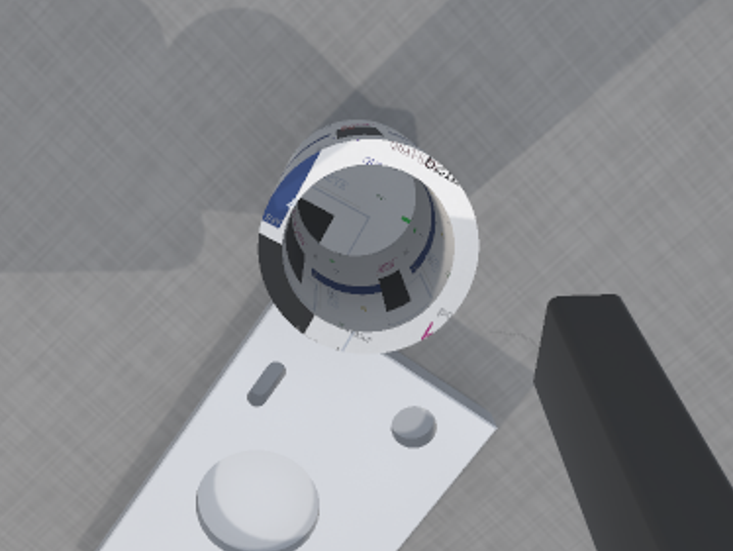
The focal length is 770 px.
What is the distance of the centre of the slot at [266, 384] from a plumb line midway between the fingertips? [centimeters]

3

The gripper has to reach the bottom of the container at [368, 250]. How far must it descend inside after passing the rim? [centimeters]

6

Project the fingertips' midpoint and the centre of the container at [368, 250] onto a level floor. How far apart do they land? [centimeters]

3

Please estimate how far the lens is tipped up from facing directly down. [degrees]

16

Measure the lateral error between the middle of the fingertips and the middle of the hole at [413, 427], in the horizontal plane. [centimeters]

5

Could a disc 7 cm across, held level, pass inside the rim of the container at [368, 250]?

No.

